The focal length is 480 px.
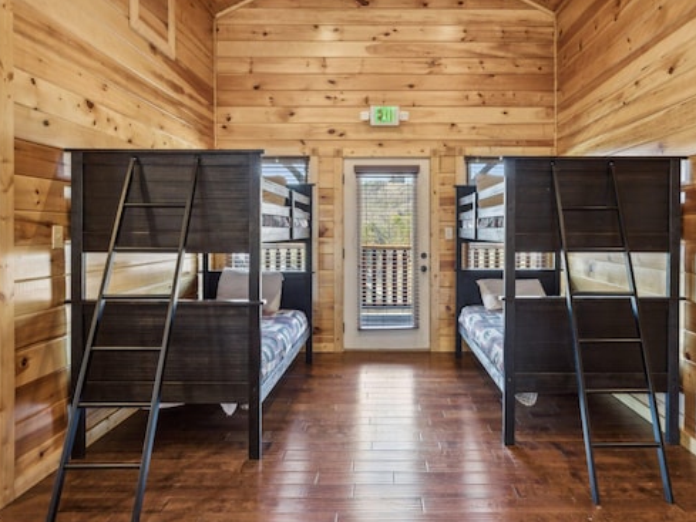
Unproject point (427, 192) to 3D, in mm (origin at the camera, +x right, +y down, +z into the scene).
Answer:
(837, -713, 4896)

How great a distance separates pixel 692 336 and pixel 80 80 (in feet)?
12.4

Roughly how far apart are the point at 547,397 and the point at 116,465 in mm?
2822

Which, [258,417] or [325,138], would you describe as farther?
[325,138]

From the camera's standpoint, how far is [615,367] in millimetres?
2670

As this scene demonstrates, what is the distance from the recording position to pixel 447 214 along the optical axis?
16.0 ft

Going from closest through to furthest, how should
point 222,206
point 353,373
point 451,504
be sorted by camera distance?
point 451,504 → point 222,206 → point 353,373

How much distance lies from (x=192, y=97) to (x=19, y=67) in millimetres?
2163

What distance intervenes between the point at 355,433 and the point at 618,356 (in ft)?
5.36

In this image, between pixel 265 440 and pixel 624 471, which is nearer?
pixel 624 471

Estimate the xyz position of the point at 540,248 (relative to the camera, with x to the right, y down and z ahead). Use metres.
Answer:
(1.11, -0.07, 2.68)

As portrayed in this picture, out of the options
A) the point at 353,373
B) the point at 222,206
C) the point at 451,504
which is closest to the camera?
the point at 451,504

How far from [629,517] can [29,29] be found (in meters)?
3.58

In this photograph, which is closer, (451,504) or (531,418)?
(451,504)

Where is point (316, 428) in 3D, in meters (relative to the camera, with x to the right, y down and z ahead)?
(-0.19, 1.05, 3.07)

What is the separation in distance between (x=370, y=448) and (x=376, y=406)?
67cm

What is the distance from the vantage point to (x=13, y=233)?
7.71 ft

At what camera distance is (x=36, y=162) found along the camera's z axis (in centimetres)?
251

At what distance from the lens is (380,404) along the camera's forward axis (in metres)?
3.46

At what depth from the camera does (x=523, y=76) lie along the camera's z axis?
4729 millimetres

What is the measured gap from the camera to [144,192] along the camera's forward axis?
269 centimetres

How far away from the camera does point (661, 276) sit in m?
2.85

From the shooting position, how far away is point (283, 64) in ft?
16.2
